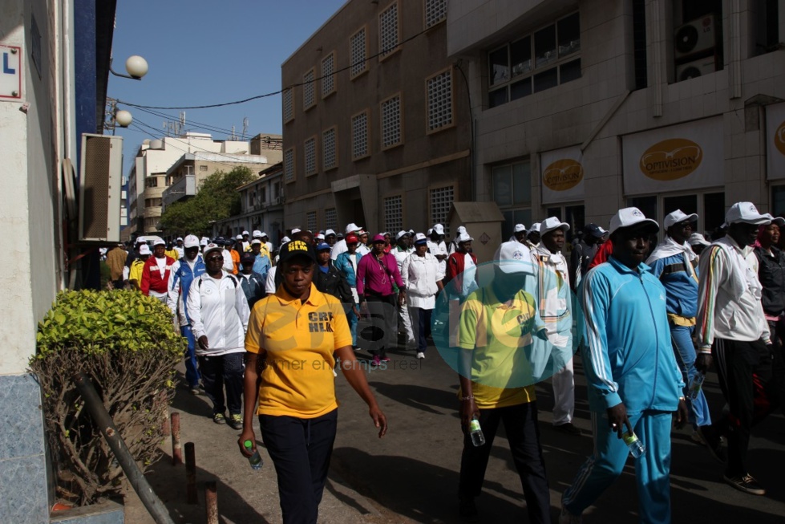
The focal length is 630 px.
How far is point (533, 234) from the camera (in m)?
9.539
